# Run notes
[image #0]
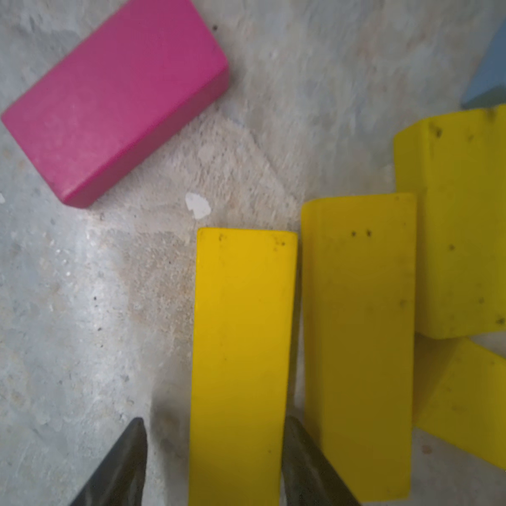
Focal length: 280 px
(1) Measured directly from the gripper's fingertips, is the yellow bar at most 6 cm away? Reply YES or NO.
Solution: NO
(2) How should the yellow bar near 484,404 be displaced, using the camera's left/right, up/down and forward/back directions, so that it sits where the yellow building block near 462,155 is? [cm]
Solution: left: 1.4 cm, up: 7.0 cm, back: 0.8 cm
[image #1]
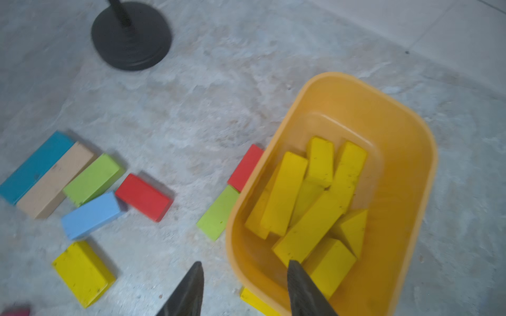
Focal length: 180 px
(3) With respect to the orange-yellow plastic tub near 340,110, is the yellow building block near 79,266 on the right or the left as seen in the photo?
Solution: left
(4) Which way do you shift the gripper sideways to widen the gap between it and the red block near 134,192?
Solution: right
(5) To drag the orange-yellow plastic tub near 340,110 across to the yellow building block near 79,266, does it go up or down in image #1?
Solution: down
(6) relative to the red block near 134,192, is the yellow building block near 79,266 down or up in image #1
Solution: down
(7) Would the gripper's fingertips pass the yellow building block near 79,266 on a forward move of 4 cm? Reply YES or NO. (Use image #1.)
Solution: NO
